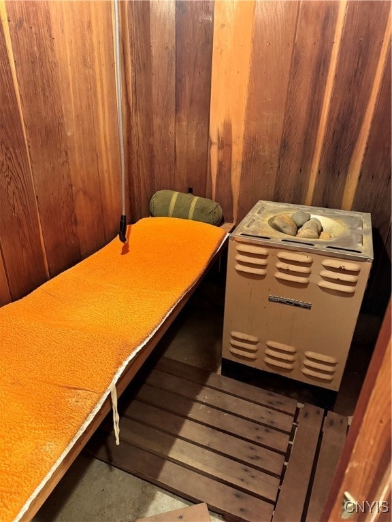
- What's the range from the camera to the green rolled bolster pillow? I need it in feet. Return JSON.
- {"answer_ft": 8.1}
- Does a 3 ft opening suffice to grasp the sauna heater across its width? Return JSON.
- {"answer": true}
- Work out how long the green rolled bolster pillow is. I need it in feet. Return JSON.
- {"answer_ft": 1.2}
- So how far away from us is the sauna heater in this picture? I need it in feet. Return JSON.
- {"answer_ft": 6.1}
